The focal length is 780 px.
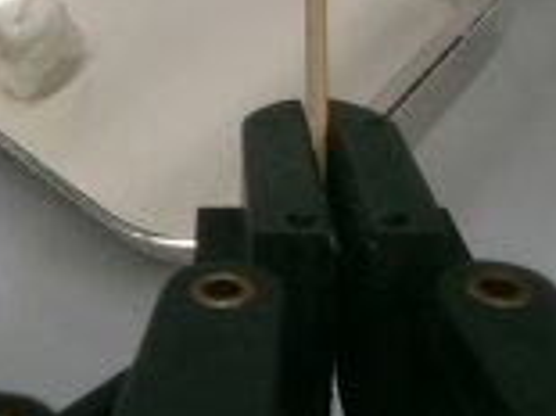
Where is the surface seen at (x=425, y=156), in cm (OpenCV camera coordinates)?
(3.8, -1.4, 20.3)

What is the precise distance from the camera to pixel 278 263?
78 millimetres

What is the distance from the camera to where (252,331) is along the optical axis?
6.6cm

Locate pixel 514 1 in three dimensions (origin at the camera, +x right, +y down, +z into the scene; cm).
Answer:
(7.6, -6.7, 24.9)

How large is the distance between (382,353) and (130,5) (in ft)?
0.55

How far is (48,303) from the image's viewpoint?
163mm

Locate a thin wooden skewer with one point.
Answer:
(313, 16)

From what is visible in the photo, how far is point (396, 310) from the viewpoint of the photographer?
0.08 m

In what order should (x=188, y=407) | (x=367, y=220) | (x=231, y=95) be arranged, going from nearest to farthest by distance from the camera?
(x=188, y=407) < (x=367, y=220) < (x=231, y=95)

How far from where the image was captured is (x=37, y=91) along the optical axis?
196 millimetres

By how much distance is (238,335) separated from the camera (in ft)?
0.21

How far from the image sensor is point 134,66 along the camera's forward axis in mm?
205

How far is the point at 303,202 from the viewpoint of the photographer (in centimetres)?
8.3

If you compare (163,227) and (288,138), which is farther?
(163,227)

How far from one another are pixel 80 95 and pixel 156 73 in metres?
0.02

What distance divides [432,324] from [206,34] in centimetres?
16.2

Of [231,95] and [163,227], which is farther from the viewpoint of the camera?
[231,95]

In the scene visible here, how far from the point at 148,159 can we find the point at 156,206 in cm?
1.4
